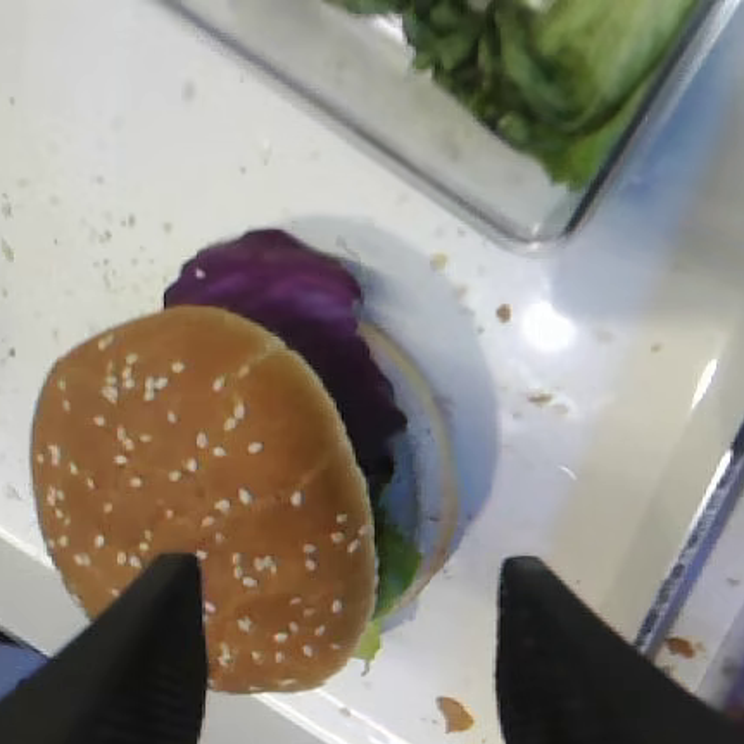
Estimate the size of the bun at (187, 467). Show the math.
Physical span ≈ 8.4 cm
Edge pixels: (132, 321), (272, 689)
Apparent span = √((272 - 132)² + (689 - 321)²) = 394 px
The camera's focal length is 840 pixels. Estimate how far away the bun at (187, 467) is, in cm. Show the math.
Depth = focal length × physical span / apparent span = 840 × 8.4 / 394 = 17.9 cm
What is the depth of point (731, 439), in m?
0.174
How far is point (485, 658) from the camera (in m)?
0.229
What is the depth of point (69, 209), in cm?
24.7
